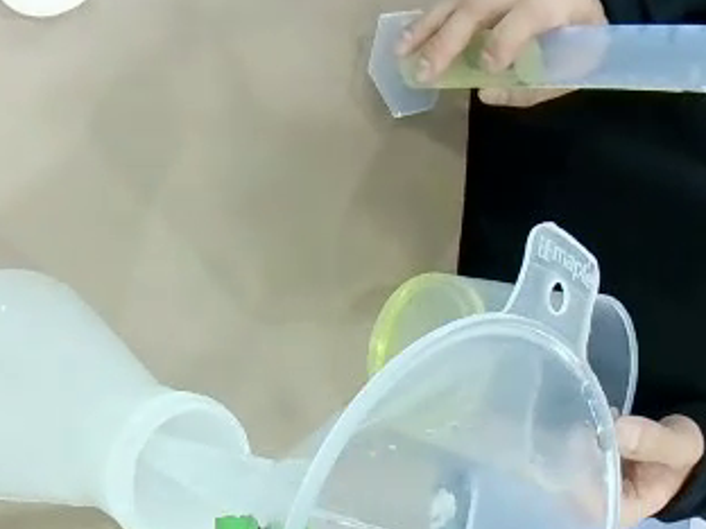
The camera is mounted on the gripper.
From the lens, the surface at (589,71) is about 40.0 centimetres away.
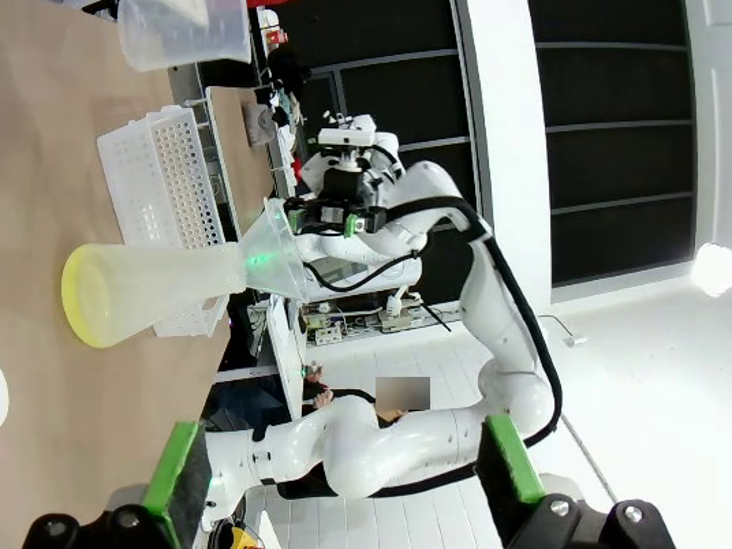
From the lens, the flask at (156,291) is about 41.0 centimetres away.
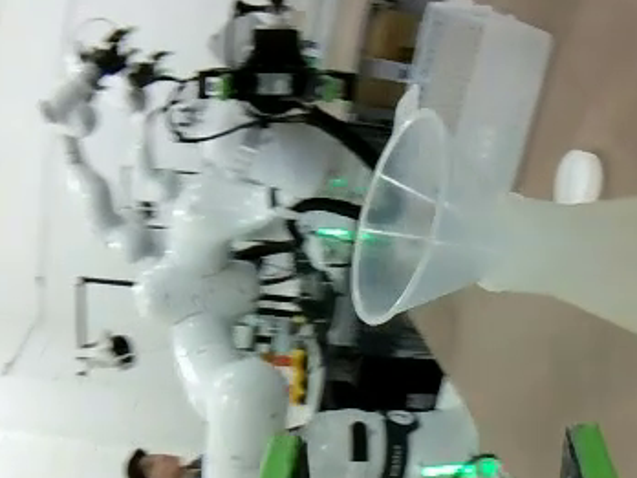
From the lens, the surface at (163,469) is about 275.1 centimetres away.
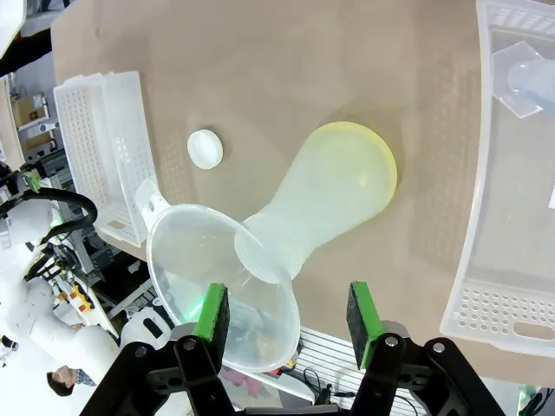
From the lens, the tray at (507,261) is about 26.8 centimetres away.
